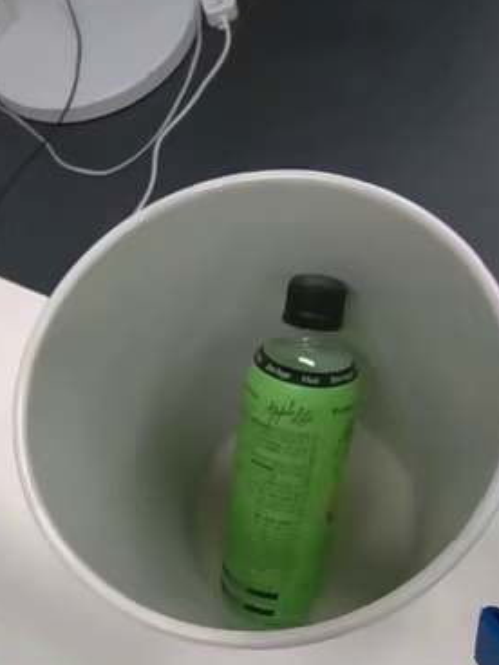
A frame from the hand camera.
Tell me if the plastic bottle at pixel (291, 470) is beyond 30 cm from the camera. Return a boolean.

true

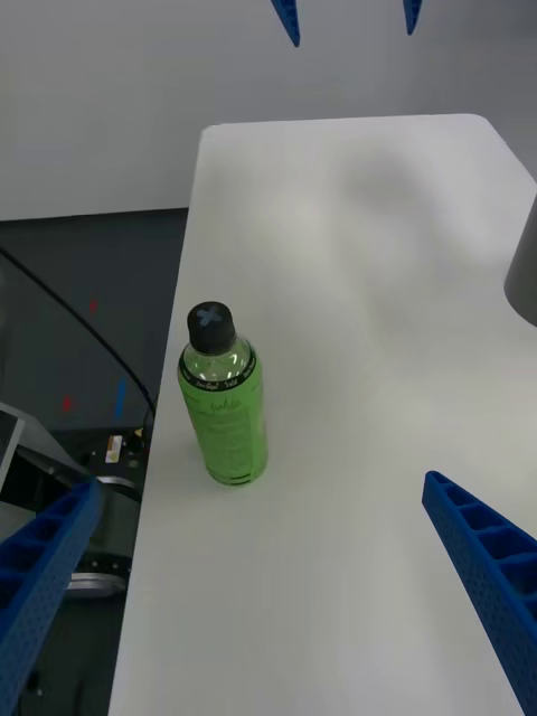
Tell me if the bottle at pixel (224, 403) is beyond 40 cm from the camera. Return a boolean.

false

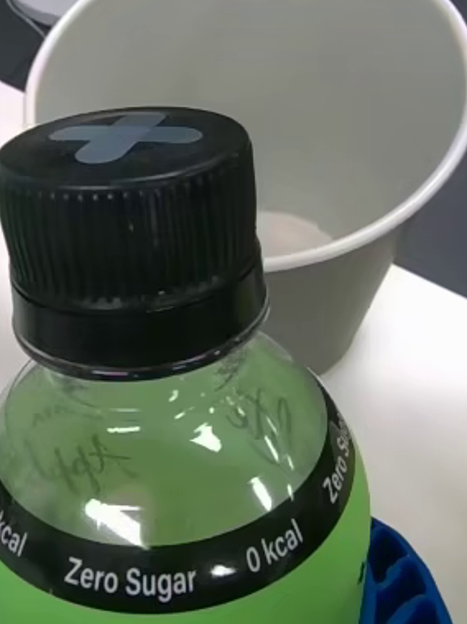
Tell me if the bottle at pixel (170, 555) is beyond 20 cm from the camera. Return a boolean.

false

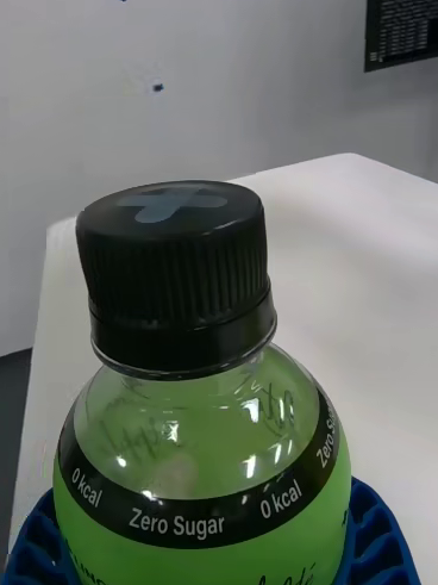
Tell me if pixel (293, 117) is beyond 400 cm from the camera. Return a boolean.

false

